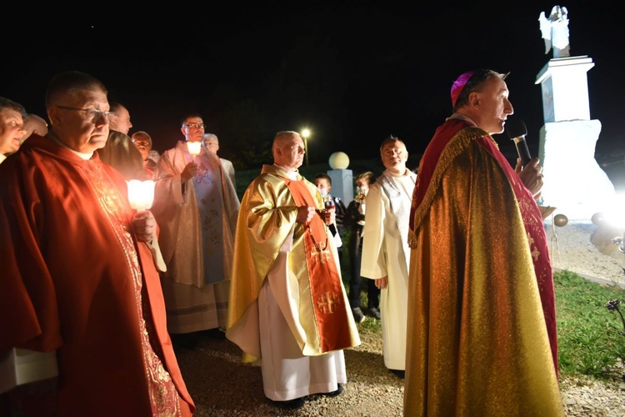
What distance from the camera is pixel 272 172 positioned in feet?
12.3

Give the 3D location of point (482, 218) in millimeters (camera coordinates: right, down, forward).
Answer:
(930, 57, 2082)

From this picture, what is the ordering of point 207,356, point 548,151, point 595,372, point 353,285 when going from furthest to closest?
point 548,151 → point 353,285 → point 207,356 → point 595,372

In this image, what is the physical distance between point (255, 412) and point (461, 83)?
320cm

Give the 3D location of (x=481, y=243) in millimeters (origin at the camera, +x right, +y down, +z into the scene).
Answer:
(917, 188, 2072)

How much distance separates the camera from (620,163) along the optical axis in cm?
1561

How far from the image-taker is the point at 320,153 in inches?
1089

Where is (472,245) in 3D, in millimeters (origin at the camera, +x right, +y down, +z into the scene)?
(877, 203, 2084)

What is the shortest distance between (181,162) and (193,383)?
289 centimetres

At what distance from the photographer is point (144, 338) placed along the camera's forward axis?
2334 millimetres

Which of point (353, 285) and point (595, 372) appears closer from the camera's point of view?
point (595, 372)

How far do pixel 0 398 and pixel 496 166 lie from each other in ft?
9.25

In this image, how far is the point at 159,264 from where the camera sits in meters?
2.76

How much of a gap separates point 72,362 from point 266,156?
2212cm

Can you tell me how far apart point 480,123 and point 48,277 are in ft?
8.61

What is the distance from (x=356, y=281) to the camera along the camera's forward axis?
621cm

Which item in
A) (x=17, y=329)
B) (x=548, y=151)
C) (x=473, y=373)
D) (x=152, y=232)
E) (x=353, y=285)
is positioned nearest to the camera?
(x=17, y=329)

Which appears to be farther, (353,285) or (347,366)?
(353,285)

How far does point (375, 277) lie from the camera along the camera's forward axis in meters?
4.14

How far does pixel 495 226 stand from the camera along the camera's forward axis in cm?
207

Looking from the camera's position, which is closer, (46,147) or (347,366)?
(46,147)

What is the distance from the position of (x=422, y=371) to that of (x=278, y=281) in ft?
5.06

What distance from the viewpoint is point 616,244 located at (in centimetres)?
361
